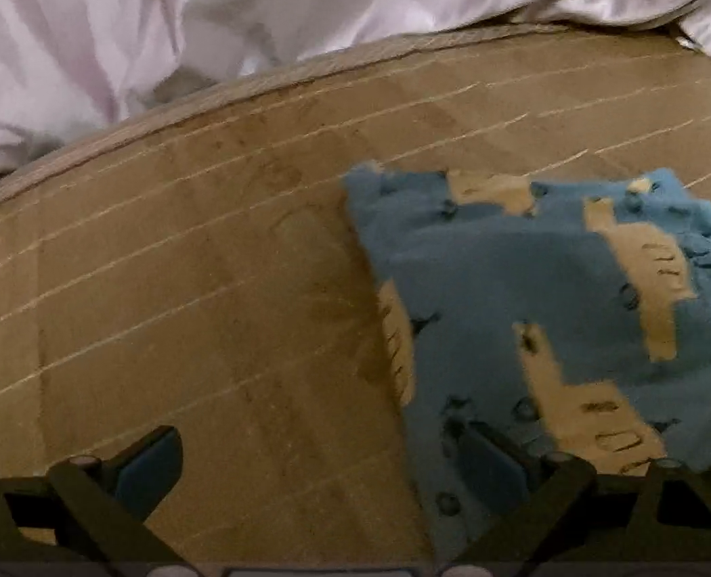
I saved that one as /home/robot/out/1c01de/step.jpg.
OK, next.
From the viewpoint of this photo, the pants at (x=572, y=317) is 6.7 inches away.
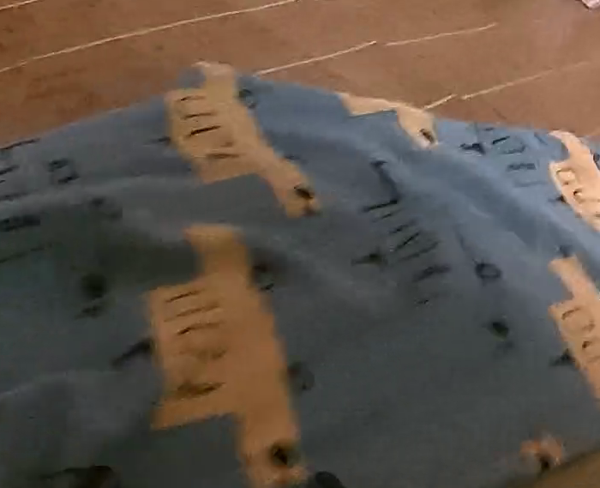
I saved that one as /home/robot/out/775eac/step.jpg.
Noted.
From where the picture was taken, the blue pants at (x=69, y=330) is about 6.9 inches away.
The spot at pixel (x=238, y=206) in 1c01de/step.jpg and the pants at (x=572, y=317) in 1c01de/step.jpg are 7.9 inches apart.
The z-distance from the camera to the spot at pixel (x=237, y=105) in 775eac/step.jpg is 10.8 inches.
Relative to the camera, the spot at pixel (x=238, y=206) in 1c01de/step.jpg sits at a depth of 11.5 inches.
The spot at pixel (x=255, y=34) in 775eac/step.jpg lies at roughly 13.8 inches from the camera.
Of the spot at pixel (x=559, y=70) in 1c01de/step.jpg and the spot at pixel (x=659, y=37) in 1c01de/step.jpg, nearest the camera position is the spot at pixel (x=559, y=70) in 1c01de/step.jpg.
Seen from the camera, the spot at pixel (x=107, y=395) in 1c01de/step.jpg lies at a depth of 8.0 inches.
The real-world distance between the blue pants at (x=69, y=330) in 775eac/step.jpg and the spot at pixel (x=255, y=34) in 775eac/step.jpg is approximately 9.1 inches.
